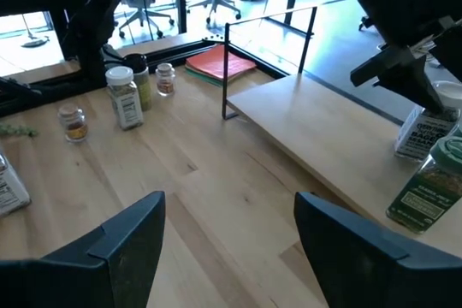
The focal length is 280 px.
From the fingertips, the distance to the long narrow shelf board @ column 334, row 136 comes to 0.39 meters.
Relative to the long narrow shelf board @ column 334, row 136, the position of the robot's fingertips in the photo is lower.
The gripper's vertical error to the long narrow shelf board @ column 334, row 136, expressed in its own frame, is 0.07 meters down.
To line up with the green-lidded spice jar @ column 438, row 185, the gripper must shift right.
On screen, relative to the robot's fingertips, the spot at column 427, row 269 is lower.
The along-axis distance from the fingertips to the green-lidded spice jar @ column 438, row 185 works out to 0.15 meters.
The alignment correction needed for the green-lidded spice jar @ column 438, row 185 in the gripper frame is 0.22 meters right and 0.07 meters down.
